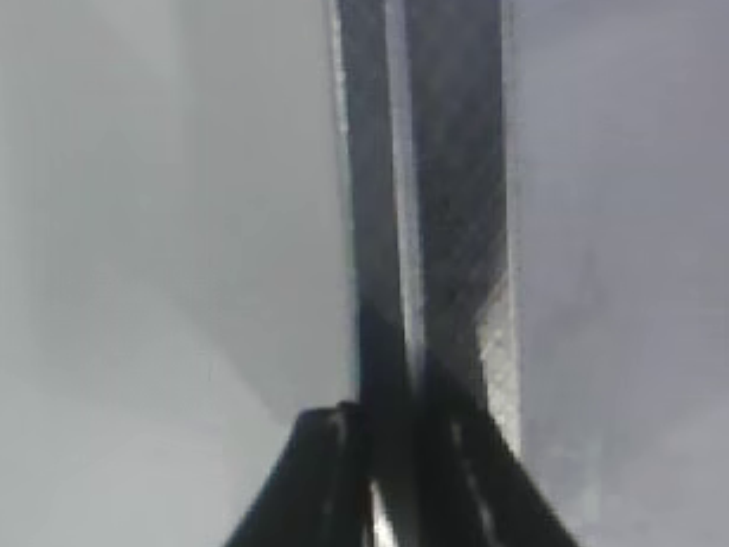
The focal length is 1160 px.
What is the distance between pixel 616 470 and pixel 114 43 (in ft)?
0.230

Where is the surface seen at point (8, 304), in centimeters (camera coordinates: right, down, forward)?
(-3.8, 0.3, 12.5)

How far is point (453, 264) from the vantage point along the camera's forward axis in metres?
0.120

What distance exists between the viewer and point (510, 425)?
0.127 m

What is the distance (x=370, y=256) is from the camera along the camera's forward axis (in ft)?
0.395

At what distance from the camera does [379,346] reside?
12.4 centimetres

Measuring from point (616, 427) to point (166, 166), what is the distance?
0.056 meters

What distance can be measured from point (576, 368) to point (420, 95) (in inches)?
1.34

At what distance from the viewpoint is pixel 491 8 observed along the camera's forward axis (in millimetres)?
110

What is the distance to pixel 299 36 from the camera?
113mm

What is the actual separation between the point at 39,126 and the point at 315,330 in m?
0.036

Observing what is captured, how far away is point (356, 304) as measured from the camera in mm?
124

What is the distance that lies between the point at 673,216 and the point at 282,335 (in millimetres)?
43

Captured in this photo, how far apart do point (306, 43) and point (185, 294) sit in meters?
0.030

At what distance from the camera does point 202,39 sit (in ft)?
0.374

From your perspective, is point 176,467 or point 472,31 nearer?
point 472,31

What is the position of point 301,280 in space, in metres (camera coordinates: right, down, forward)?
(-0.007, 0.001, 0.124)

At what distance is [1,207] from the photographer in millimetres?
121

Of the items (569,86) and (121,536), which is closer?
(569,86)

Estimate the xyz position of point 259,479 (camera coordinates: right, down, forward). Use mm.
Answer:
(-12, 23, 134)
